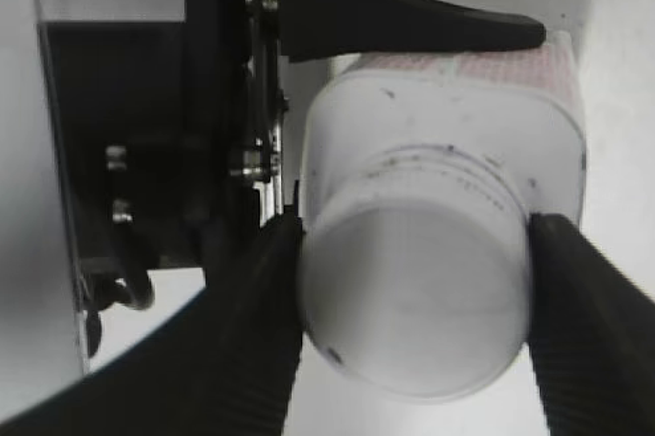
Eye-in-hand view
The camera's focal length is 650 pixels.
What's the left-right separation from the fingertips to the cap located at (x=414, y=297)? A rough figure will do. left 1 mm
